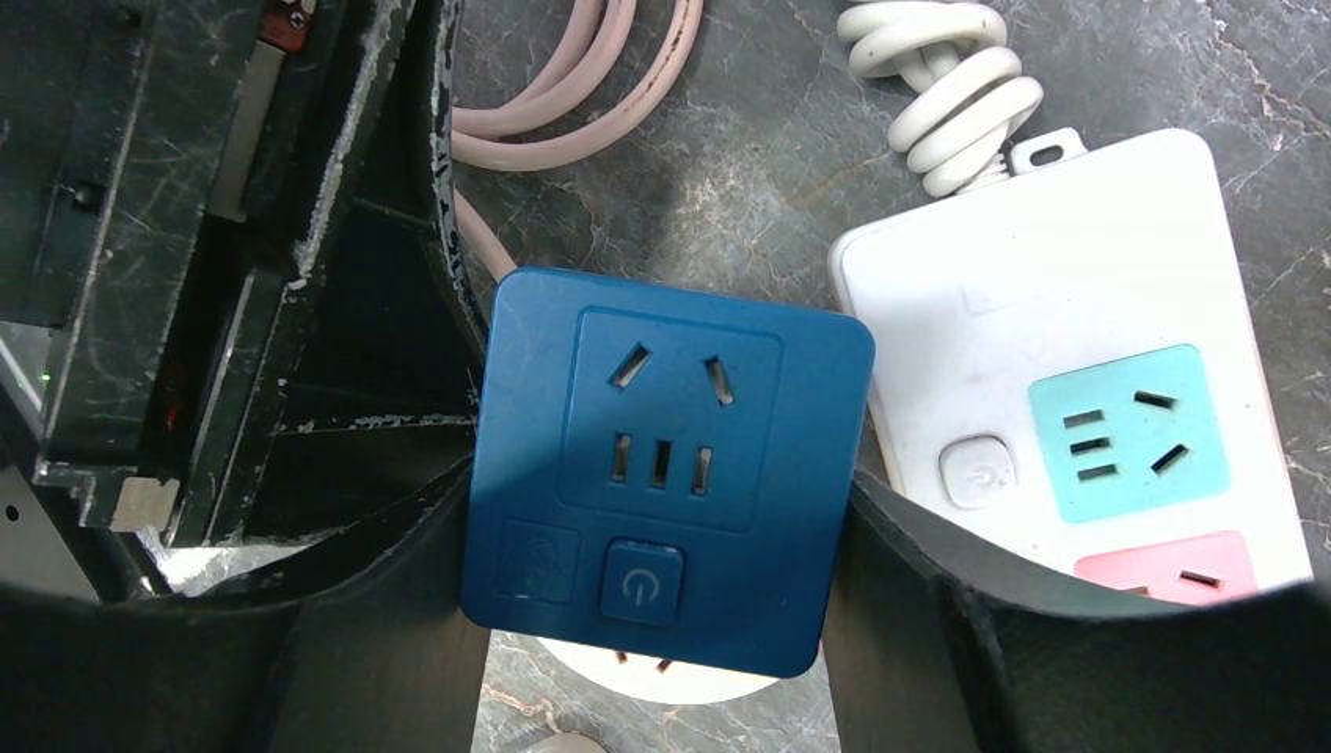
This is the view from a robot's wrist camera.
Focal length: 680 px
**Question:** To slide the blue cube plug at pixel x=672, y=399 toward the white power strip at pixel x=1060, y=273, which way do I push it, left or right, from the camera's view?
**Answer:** right

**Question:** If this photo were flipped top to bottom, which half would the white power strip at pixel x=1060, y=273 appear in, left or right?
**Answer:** right

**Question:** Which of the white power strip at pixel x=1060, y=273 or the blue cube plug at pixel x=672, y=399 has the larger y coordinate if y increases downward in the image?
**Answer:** the blue cube plug

